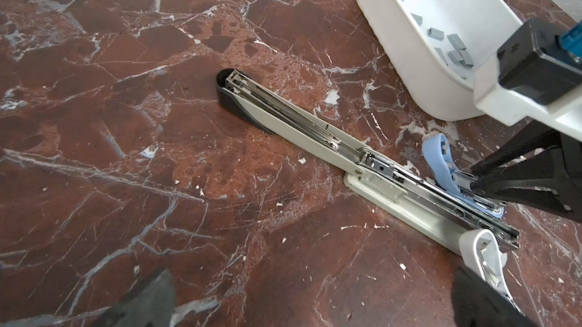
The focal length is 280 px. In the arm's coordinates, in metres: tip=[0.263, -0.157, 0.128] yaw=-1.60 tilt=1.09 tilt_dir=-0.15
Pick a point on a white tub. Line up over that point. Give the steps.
White tub: at (390, 16)
Going straight down, the gripper lands at: (268, 309)
Error right in the image ≈ 0.109 m
Error up in the image ≈ 0.261 m
Image right, in the arm's axes = (cos(yaw), sin(yaw)) = (cos(-1.60), sin(-1.60)) = (-0.029, -1.000)
Image up, in the arm's axes = (-sin(yaw), cos(yaw)) = (1.000, -0.029)
Move = error right · image right + error up · image up = 0.109 · (-0.029, -1.000) + 0.261 · (1.000, -0.029) = (0.258, -0.117) m
New position = tip + move = (0.263, -0.157) + (0.258, -0.117) = (0.521, -0.274) m
Distance to move = √(0.258² + (-0.117)²) = 0.283 m
Lined up before moving (within 0.02 m)? 0.283 ≥ 0.02, so no
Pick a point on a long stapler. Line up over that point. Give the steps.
Long stapler: at (303, 126)
Going straight down, the gripper lands at: (268, 309)
Error right in the image ≈ 0.016 m
Error up in the image ≈ 0.122 m
Image right, in the arm's axes = (cos(yaw), sin(yaw)) = (cos(-1.60), sin(-1.60)) = (-0.029, -1.000)
Image up, in the arm's axes = (-sin(yaw), cos(yaw)) = (1.000, -0.029)
Move = error right · image right + error up · image up = 0.016 · (-0.029, -1.000) + 0.122 · (1.000, -0.029) = (0.122, -0.020) m
New position = tip + move = (0.263, -0.157) + (0.122, -0.020) = (0.385, -0.177) m
Distance to move = √(0.122² + (-0.020)²) = 0.124 m
Lined up before moving (within 0.02 m)? 0.124 ≥ 0.02, so no
